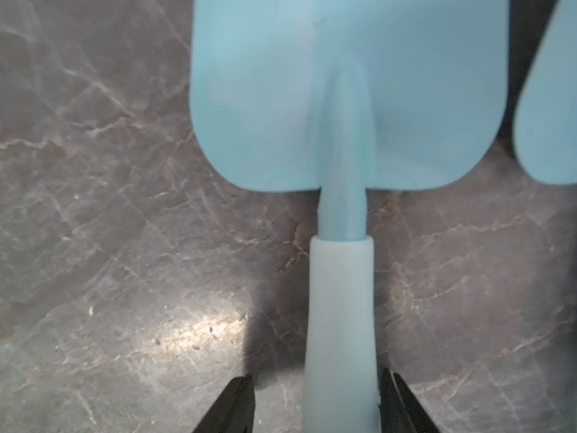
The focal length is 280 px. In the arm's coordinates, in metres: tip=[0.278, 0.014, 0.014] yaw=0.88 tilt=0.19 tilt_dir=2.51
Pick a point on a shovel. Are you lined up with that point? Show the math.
Shovel: at (307, 88)
Going straight down, the gripper lands at: (313, 401)
Offset right in the image: about -0.002 m
Offset up in the image: about 0.089 m
Image right, in the arm's axes = (cos(yaw), sin(yaw)) = (cos(0.88), sin(0.88)) = (0.637, 0.771)
Image up, in the arm's axes = (-sin(yaw), cos(yaw)) = (-0.771, 0.637)
Move = offset right * image right + offset up * image up = -0.002 * (0.637, 0.771) + 0.089 * (-0.771, 0.637) = (-0.070, 0.055) m
New position = tip + move = (0.278, 0.014) + (-0.070, 0.055) = (0.208, 0.069) m
Distance to move = sqrt((-0.070)^2 + 0.055^2) = 0.089 m
Lined up (within 0.02 m)? 0.089 >= 0.02, so no
